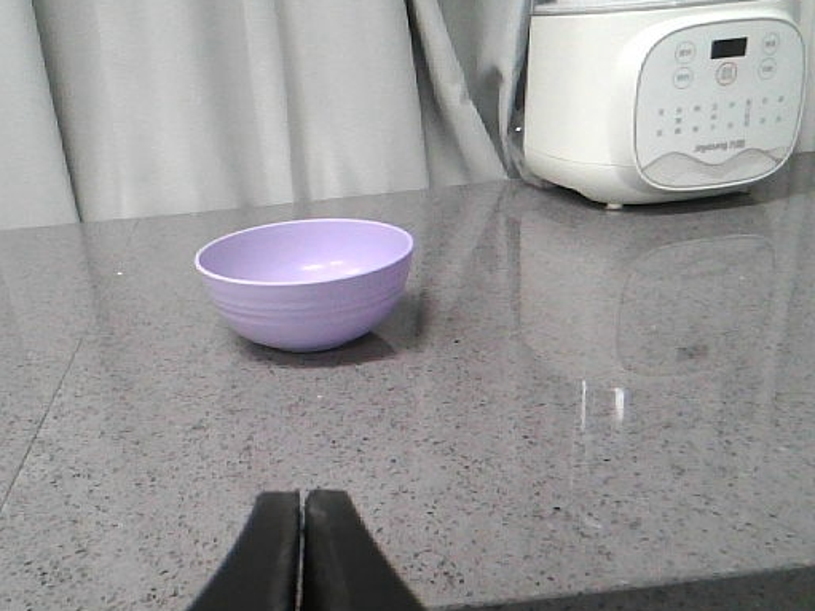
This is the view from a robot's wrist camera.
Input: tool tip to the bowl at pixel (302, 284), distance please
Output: About 308 mm.
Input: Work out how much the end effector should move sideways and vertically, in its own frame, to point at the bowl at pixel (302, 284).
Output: 3 mm right, then 47 mm down.
